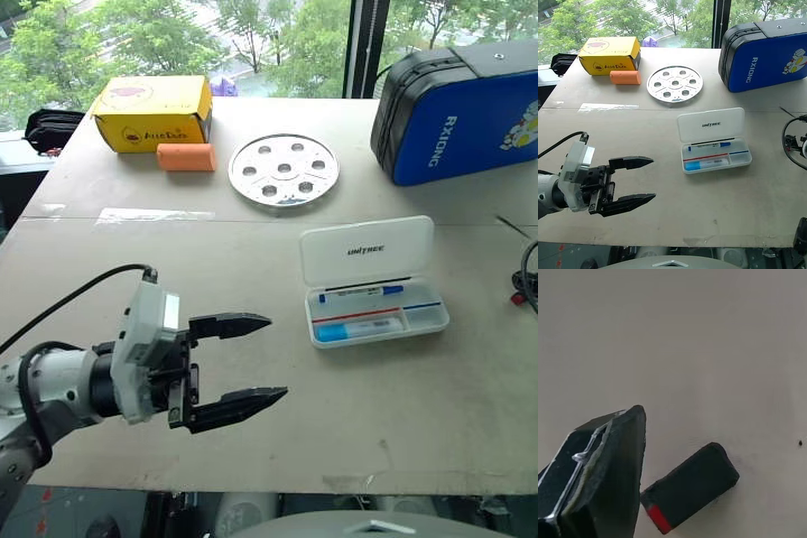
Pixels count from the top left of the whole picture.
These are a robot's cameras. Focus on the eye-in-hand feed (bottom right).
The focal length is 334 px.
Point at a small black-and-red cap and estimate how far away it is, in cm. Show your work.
Position in the image: (690, 485)
Opposite edges: (648, 516), (729, 459)
Apparent span = √((729 − 648)² + (516 − 459)²) = 99 px
Physical span ≈ 3.3 cm
Distance from the camera = focal length × physical span ÷ apparent span = 334 × 3.3 ÷ 99 = 11.1 cm
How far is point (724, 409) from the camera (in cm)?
12.8
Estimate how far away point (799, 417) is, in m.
0.128
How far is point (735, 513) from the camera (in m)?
0.119
